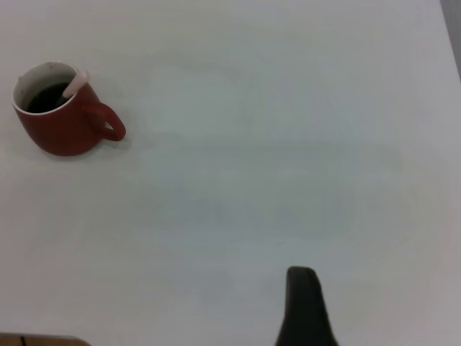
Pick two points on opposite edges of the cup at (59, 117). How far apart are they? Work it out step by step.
Real size ~ 9.7 cm
Edge pixels: (33, 141), (91, 89)
Apparent size = sqrt((91 - 33)**2 + (141 - 89)**2) = 78 px
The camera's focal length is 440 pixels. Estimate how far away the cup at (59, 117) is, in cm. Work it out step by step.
Distance from the camera = focal length * real size / apparent size = 440 * 9.7 / 78 = 54.7 cm
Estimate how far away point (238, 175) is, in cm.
55.3
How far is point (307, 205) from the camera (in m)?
0.532
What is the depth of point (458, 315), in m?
0.468
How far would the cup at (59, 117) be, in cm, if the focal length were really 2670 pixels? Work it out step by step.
Distance from the camera = focal length * real size / apparent size = 2670 * 9.7 / 78 = 332.0 cm
